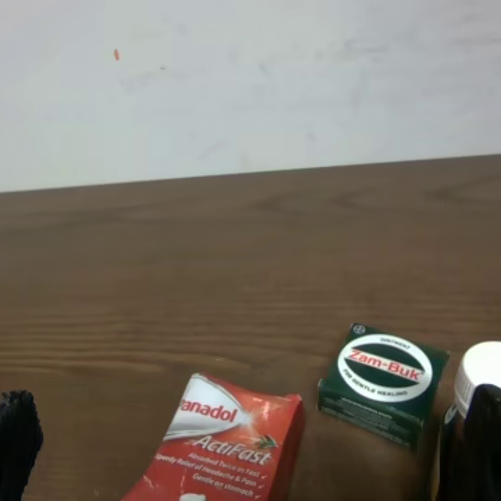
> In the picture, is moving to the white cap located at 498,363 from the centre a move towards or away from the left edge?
away from
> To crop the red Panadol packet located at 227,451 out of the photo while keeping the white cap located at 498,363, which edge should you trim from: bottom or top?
bottom
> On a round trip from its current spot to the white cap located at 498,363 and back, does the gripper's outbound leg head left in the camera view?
no
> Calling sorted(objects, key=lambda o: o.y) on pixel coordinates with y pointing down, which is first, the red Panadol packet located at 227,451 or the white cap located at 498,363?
the white cap
